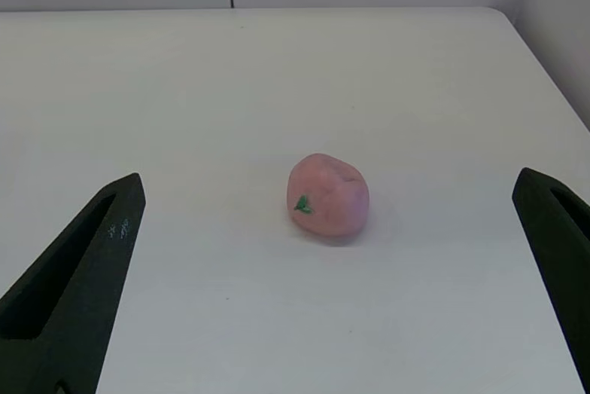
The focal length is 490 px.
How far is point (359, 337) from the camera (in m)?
0.280
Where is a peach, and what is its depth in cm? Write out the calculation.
Location: (328, 197)
Edge pixels: (287, 188), (368, 206)
Span in pixels = sqrt((368 - 287)^2 + (206 - 188)^2) = 83 px
Actual span: about 5.6 cm
Distance from the camera = focal length * actual span / span in pixels = 490 * 5.6 / 83 = 33.1 cm
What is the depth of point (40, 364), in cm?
7.1
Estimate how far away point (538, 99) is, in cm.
47.0
